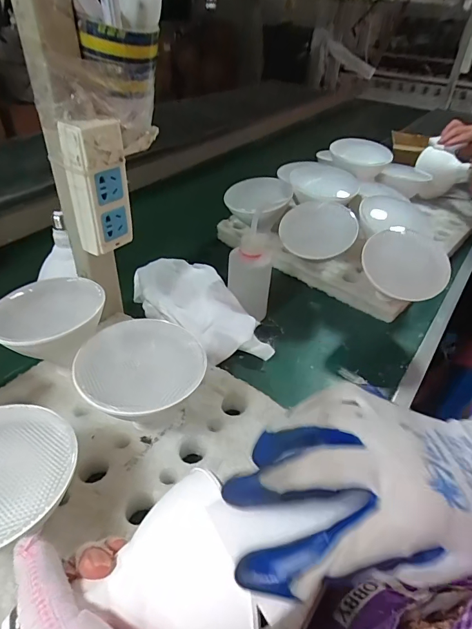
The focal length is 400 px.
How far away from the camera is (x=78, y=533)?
0.32 meters

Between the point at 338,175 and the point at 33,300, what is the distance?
1.849ft

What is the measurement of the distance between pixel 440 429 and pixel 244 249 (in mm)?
376

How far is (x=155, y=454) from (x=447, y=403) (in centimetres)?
97.0

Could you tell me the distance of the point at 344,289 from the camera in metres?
0.65

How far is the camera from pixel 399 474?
0.19m

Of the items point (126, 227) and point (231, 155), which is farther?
point (231, 155)

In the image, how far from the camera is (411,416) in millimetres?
224

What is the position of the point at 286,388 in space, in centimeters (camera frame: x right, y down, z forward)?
(6.6, 9.7, 52.2)

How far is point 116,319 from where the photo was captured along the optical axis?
0.54 m

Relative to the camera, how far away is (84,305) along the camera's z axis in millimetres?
451

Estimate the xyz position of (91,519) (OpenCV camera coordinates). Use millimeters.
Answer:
(-121, 172, 335)

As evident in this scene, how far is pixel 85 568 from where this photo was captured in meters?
0.23

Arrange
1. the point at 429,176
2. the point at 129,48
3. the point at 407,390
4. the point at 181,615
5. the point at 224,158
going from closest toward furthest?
the point at 181,615 → the point at 129,48 → the point at 407,390 → the point at 429,176 → the point at 224,158

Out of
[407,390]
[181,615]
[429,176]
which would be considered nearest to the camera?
[181,615]

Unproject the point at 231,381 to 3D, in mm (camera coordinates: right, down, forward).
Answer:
(-6, 77, 463)

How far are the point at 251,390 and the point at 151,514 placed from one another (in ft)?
0.71

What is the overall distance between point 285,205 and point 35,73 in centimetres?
40.7

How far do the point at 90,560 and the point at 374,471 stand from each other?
16.6 cm

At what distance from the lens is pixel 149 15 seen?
0.38m

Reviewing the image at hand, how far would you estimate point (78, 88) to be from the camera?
368mm

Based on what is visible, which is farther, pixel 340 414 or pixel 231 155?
pixel 231 155

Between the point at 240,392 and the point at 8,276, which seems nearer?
the point at 240,392
